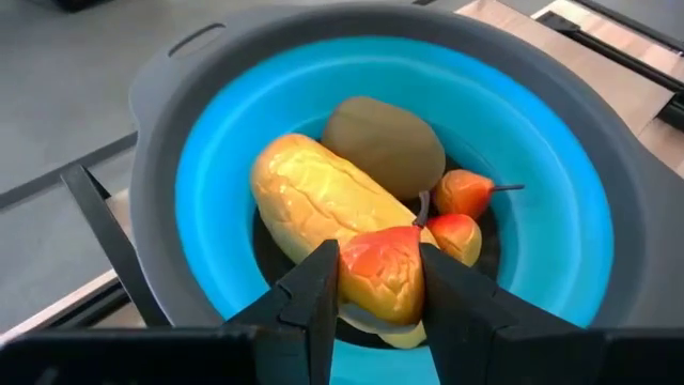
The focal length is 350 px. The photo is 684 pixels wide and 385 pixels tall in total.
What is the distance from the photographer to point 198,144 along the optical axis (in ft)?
0.504

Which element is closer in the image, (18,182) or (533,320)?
(533,320)

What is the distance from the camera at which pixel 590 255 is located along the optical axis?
140 millimetres

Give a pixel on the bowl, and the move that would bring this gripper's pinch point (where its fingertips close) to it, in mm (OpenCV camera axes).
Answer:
(160,139), offset (-82, -41, 24)

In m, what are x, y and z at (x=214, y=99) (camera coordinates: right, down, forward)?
(-0.062, -0.045, 0.164)

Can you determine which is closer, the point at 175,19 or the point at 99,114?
the point at 99,114

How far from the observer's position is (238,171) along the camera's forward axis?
172 millimetres

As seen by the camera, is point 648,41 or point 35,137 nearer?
point 648,41

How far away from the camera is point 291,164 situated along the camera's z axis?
0.525ft

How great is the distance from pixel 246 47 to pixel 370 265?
13.4cm

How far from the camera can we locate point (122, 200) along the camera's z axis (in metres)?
0.207

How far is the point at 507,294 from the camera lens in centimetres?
7.1

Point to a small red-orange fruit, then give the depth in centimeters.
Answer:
(382,271), 8.9 centimeters

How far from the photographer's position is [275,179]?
0.155 m

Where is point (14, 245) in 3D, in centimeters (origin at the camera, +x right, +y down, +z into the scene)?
(-114.9, 17.3, 119.1)

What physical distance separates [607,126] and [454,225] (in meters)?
0.079

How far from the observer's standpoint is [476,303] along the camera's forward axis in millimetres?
68

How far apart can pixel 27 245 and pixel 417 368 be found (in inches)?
61.49

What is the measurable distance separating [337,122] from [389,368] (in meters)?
0.121
